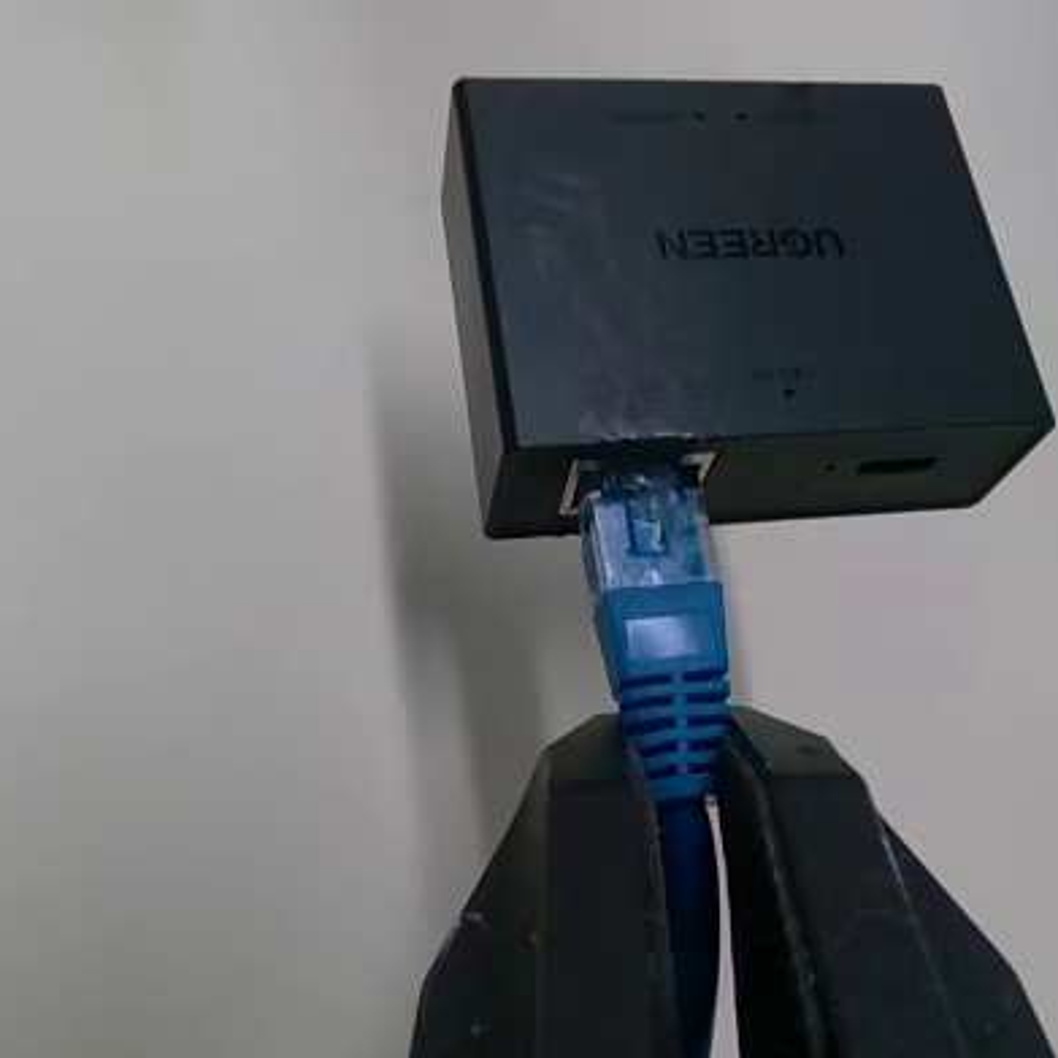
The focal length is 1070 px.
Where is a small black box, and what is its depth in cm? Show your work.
Location: (740, 285)
Edge pixels: (733, 83), (762, 520)
Apparent size = sqrt((762 - 733)^2 + (520 - 83)^2) = 438 px
Actual size: about 4.6 cm
Depth = focal length * actual size / apparent size = 1070 * 4.6 / 438 = 11.2 cm
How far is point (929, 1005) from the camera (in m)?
0.062
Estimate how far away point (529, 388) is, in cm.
9.7
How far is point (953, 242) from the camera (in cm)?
11.2
